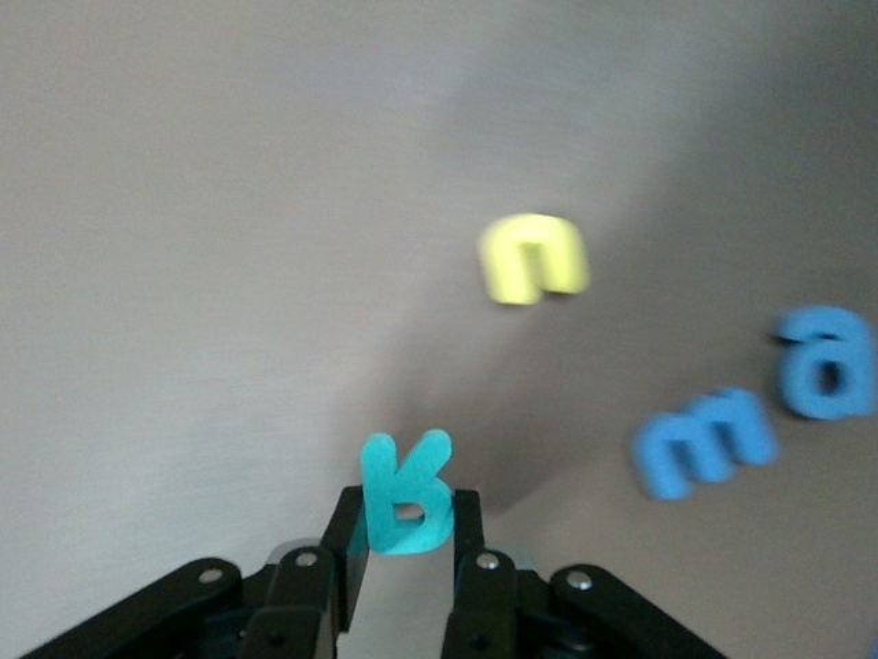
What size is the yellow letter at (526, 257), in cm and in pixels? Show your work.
True size ≈ 3.2 cm
Opposite edges: (482, 268), (585, 245)
Apparent size = √((585 - 482)² + (268 - 245)²) = 106 px
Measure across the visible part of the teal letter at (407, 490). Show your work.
True size ≈ 2.8 cm
Opposite edges: (406, 456), (411, 553)
Apparent size = √((411 - 406)² + (553 - 456)²) = 97 px
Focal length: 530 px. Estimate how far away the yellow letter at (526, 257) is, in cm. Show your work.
Depth = focal length · true size / apparent size = 530 · 3.2 / 106 = 16.0 cm
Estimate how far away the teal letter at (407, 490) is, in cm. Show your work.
Depth = focal length · true size / apparent size = 530 · 2.8 / 97 = 15.3 cm
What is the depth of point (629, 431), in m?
0.167
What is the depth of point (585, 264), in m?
0.162
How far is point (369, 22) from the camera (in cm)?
15.8
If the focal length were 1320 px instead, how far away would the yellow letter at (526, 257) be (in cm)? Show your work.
Depth = focal length · true size / apparent size = 1320 · 3.2 / 106 = 39.8 cm
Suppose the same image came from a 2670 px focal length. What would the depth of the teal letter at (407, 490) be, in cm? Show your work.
Depth = focal length · true size / apparent size = 2670 · 2.8 / 97 = 77.1 cm
